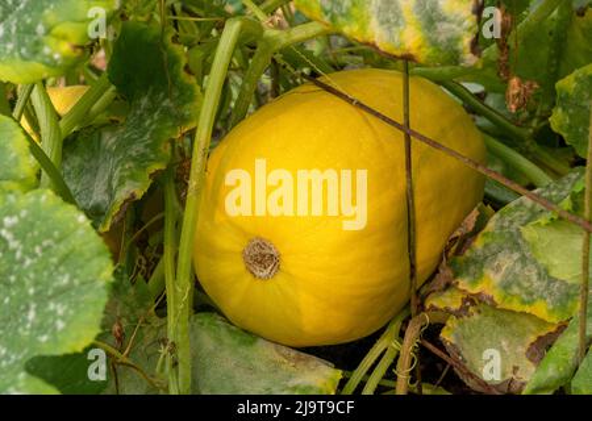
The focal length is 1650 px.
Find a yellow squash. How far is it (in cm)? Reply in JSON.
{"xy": [325, 222], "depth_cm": 122.6}
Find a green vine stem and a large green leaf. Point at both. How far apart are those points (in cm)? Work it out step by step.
Green vine stem: at (196, 188), depth ≈ 118.8 cm
Large green leaf: at (228, 363), depth ≈ 125.1 cm
Offset across the image ≈ 13.3 cm
Depth offset = 125.1 − 118.8 = 6.3 cm
Straight-line distance = √(offset across the image² + depth offset²) = √(13.3² + 6.3²) = 14.7 cm
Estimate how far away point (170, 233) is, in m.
1.27
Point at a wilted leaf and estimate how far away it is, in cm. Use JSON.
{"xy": [142, 130], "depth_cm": 126.4}
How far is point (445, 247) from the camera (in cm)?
128.8
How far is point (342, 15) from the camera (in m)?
1.12
